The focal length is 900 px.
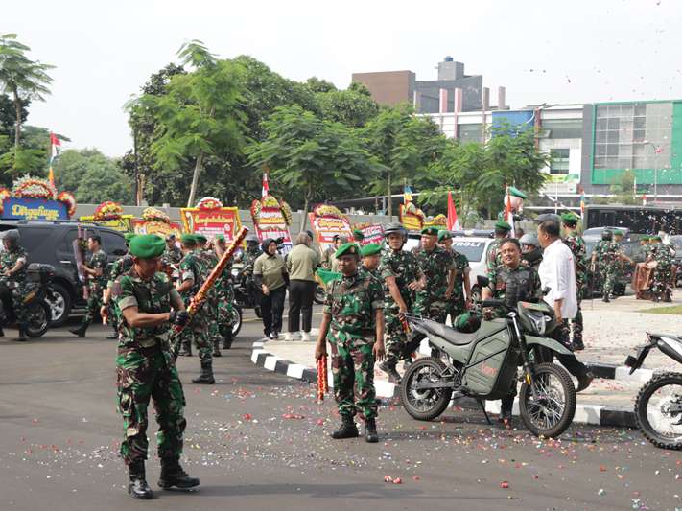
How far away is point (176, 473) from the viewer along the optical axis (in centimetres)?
602

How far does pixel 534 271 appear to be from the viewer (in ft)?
28.7

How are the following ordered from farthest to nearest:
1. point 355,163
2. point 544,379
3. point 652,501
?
point 355,163 → point 544,379 → point 652,501

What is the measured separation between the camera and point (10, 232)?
14429 millimetres

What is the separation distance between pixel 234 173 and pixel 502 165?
1817 centimetres

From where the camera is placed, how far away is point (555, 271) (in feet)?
30.5

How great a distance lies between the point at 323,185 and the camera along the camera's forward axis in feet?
101

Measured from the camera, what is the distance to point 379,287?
786 centimetres

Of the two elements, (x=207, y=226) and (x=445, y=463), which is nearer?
(x=445, y=463)

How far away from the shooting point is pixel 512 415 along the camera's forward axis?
8.95m

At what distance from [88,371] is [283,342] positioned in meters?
3.71

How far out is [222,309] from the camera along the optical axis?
13660 millimetres

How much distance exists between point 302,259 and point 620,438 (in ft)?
23.6

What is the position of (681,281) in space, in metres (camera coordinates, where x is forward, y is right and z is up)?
(33.82, 12.86, -0.98)

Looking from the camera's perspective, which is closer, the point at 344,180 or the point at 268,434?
the point at 268,434

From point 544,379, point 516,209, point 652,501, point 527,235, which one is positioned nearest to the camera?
point 652,501

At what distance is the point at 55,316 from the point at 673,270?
1734 centimetres

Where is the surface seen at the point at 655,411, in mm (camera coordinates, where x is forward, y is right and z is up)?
(7677, 2696, -1339)

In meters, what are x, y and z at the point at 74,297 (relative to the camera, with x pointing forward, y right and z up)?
(16.54, -4.88, -0.77)

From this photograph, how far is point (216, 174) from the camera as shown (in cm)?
5039

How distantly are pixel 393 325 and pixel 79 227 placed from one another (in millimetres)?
8832

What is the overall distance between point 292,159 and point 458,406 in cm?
2109

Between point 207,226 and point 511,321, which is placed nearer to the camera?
point 511,321
